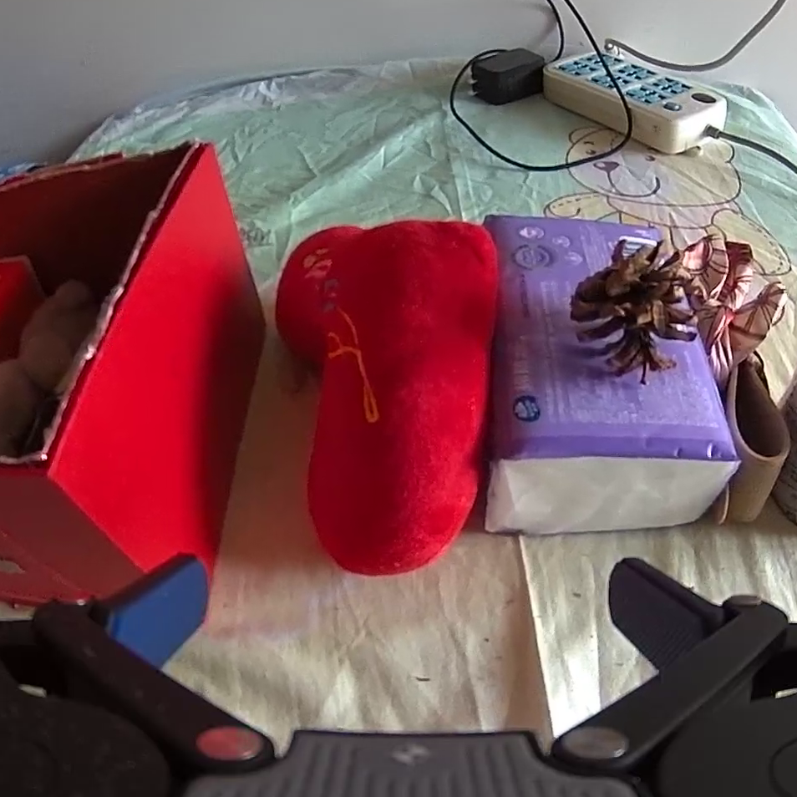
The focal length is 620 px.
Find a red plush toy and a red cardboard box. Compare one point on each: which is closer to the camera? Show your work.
Red plush toy: at (389, 308), depth: about 23.3 cm
Red cardboard box: at (125, 486), depth: about 19.4 cm
Compare the depths: 19.4 < 23.3
Closer to the camera: red cardboard box
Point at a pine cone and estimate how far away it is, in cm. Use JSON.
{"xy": [636, 301], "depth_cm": 20.4}
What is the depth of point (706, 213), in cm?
40.3
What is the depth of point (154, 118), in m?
0.586
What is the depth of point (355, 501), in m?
0.227
